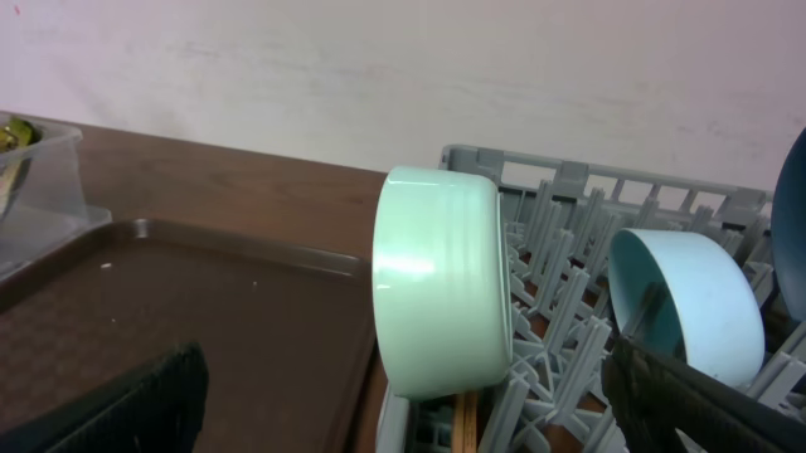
How far across, left or right, is the green-rimmed bowl at (440, 283) from the jaws? I need it in m. 0.015 metres right
Along the approach vector, what's the offset from the TCP to the green-rimmed bowl at (440, 283)? I need it in m. About 0.054 metres
